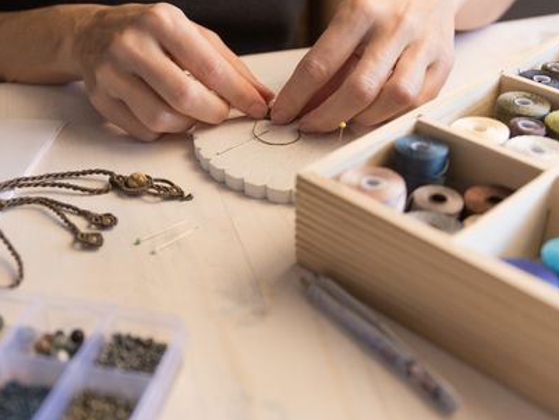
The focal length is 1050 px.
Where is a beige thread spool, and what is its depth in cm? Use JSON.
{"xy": [378, 184], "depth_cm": 73.3}
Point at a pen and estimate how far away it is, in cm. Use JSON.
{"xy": [378, 339], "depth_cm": 69.7}
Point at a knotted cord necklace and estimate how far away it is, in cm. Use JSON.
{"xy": [52, 205], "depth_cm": 82.9}
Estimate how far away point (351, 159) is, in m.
0.754
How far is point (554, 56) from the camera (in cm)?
93.3
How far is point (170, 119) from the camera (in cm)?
90.1
